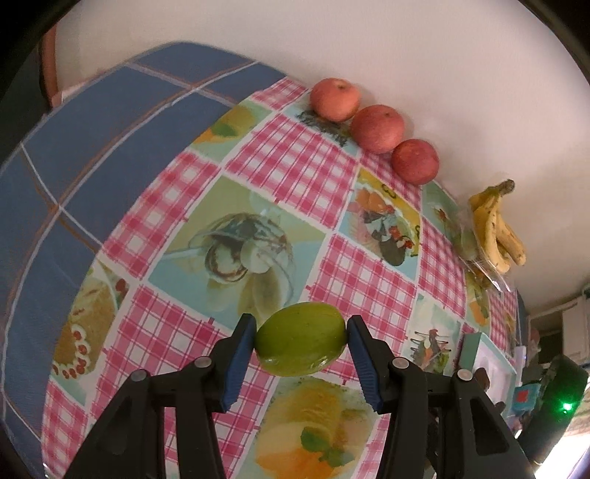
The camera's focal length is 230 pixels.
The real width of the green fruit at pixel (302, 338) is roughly 5 cm.
